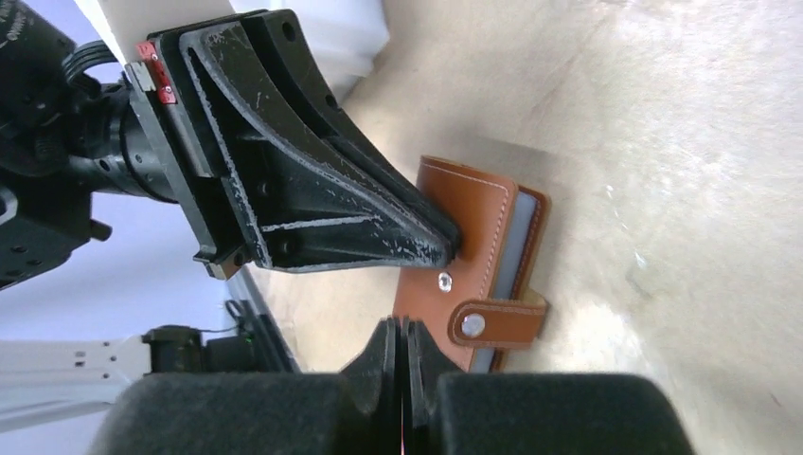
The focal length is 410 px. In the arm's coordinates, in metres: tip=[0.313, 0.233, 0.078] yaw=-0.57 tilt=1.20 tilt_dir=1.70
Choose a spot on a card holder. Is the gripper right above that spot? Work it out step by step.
Card holder: pixel (475, 303)
Spot straight below the gripper: (482, 297)
Gap right in the image ≈ 0.004 m
Gap up in the image ≈ -0.001 m
Image right, in the arm's axes = (cos(yaw), sin(yaw)) = (cos(-0.57), sin(-0.57)) = (0.842, -0.540)
Image up, in the arm's axes = (-sin(yaw), cos(yaw)) = (0.540, 0.842)
Move = gap right × image right + gap up × image up = 0.004 × (0.842, -0.540) + (-0.001) × (0.540, 0.842) = (0.003, -0.003) m
Goal = tip + move = (0.313, 0.233) + (0.003, -0.003) = (0.316, 0.230) m
Distance to move = √(0.003² + (-0.003)²) = 0.004 m
Lined up (within 0.02 m)? 0.004 < 0.02, so yes
